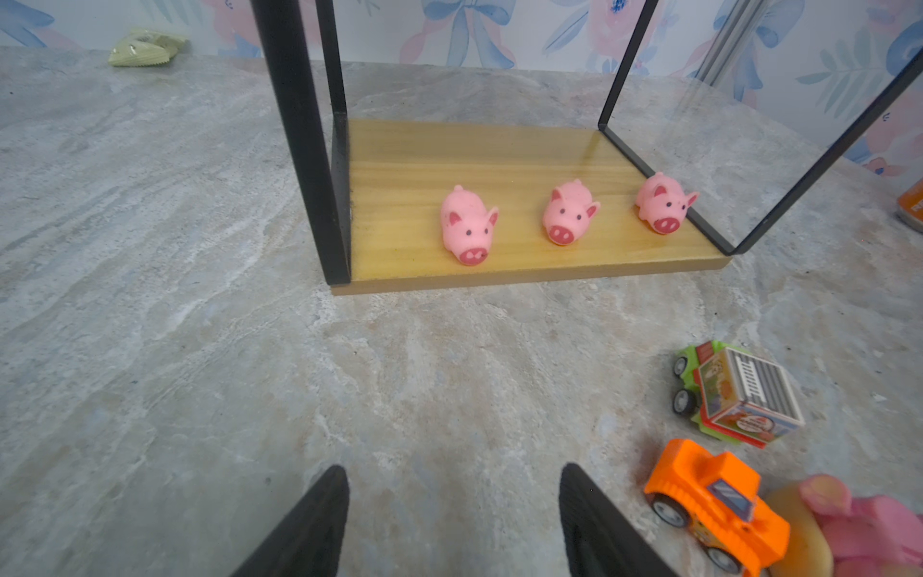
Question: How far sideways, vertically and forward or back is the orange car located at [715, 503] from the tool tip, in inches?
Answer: right by 4.0; down by 1.4; forward by 0.6

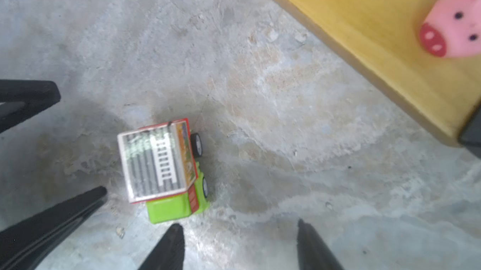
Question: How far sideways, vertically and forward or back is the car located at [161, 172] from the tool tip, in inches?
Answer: left by 1.3; up by 0.6; forward by 0.7

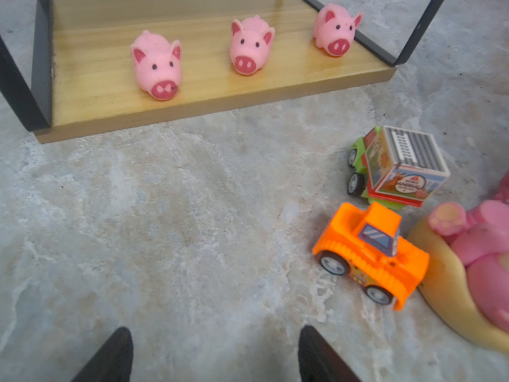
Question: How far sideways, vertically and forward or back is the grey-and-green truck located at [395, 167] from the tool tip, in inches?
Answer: right by 3.4; up by 1.6; forward by 2.1

